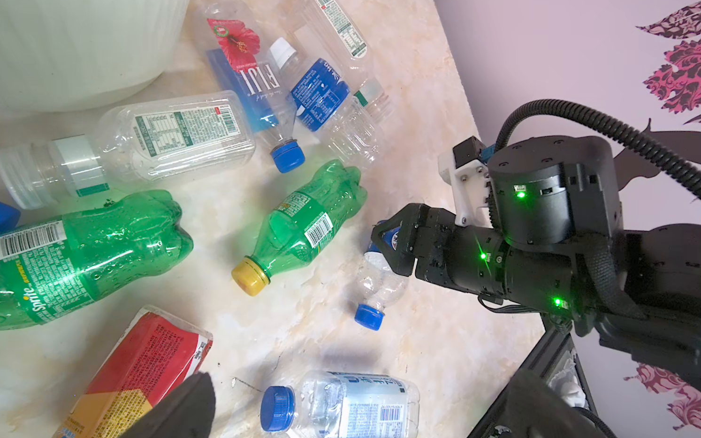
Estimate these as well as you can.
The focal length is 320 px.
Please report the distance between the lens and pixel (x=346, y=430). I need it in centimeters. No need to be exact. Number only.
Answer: 29
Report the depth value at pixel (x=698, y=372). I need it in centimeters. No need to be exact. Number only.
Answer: 16
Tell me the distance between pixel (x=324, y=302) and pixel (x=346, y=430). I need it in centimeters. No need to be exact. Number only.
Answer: 12
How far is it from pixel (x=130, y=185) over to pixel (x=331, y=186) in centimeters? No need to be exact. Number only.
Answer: 17
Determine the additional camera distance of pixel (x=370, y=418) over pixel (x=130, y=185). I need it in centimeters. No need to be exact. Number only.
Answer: 6
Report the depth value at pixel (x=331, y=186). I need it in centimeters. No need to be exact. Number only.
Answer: 33
